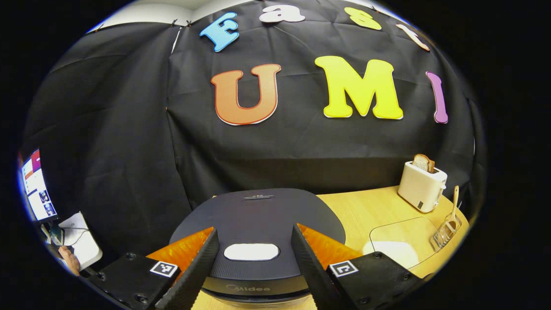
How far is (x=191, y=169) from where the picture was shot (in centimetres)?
70.3

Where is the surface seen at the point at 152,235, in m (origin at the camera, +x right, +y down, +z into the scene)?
(-0.625, 0.466, 0.503)

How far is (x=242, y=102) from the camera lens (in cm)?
59.2

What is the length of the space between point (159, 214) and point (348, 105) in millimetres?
1009

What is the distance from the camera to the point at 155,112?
22.71 inches

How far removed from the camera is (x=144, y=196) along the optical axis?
1.696 ft

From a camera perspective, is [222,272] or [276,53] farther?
[276,53]

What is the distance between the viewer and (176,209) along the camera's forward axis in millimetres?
653

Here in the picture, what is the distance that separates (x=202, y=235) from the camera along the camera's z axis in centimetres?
11.4

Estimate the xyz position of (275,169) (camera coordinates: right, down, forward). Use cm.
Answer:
(0.0, 6.6, 60.4)

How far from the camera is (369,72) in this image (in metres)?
0.427

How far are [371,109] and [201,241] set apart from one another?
62.5 centimetres

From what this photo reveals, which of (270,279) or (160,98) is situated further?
(160,98)

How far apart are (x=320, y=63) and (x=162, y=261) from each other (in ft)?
2.267

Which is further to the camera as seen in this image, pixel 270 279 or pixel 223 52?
pixel 223 52

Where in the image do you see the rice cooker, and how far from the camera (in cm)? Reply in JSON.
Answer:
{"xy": [260, 217], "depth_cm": 19.1}

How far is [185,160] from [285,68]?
668mm

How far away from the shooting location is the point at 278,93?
558 mm
